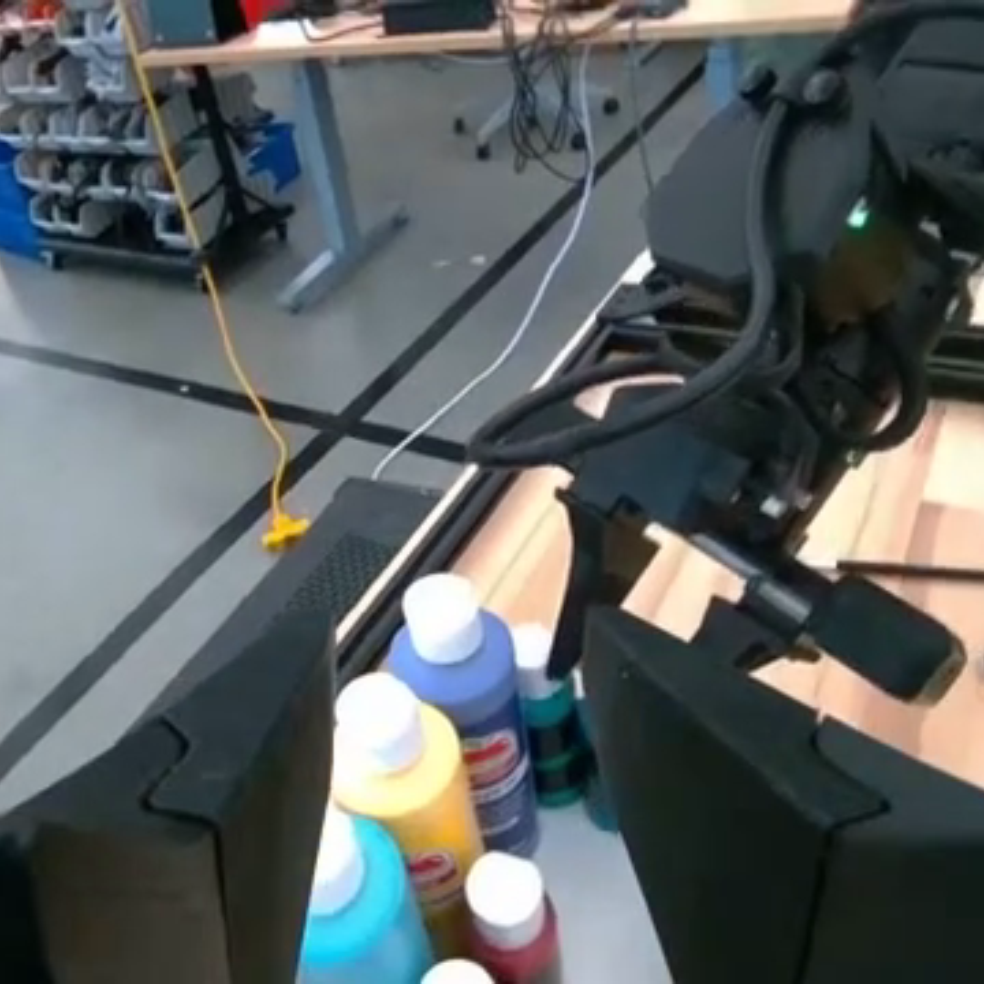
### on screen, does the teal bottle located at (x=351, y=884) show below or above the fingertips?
In the 2D image, the teal bottle located at (x=351, y=884) is below the fingertips.

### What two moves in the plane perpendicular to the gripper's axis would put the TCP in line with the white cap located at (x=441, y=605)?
To center the white cap located at (x=441, y=605) on the tool axis, the gripper moves 1.0cm to the right and 9.1cm down.

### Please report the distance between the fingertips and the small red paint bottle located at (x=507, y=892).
Measured at the fingertips, my distance to the small red paint bottle located at (x=507, y=892) is 23.0cm.

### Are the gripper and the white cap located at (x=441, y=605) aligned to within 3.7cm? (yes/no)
No

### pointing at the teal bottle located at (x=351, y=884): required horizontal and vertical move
Before approaching the teal bottle located at (x=351, y=884), the arm must first move 2.0cm to the left and 14.1cm down.

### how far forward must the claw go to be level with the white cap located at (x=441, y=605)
The forward offset of the white cap located at (x=441, y=605) from the gripper's fingertips along the approach axis is 19.5cm.

